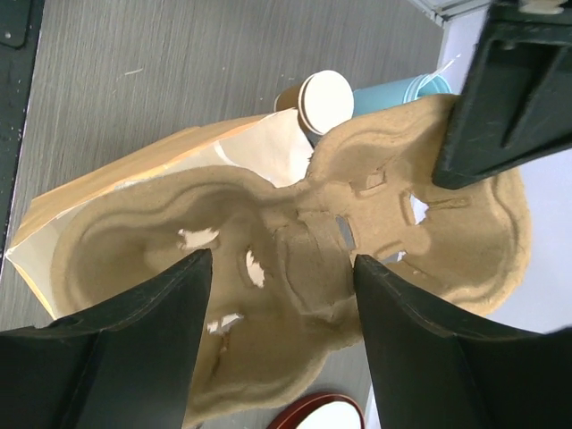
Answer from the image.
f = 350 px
From where this photo was taken, how far away is the surface at (218, 242)? Answer in inches.
around 7 in
So is the surface at (495, 265) further from the camera than 10 in, would you say?
nope
Can you see whether the surface at (42, 239) or the surface at (38, 29) is farther from the camera?
the surface at (38, 29)
Work out how far the surface at (495, 265) is from the surface at (218, 242). Answer in inches.
around 5 in
